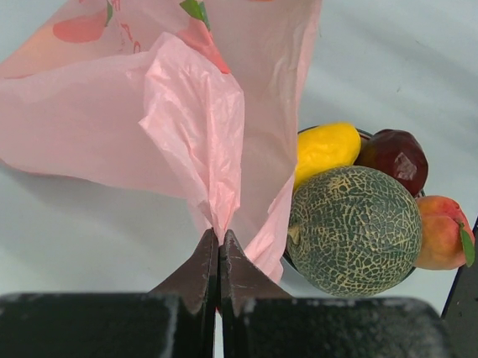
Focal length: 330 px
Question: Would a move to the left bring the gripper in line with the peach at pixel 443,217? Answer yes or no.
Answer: no

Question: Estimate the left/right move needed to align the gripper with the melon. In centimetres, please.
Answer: My estimate is 10.4 centimetres right.

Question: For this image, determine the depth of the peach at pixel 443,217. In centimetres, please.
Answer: Looks like 30.9 centimetres.

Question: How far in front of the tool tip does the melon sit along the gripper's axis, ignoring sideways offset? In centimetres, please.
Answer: Roughly 5.6 centimetres ahead of the tips.

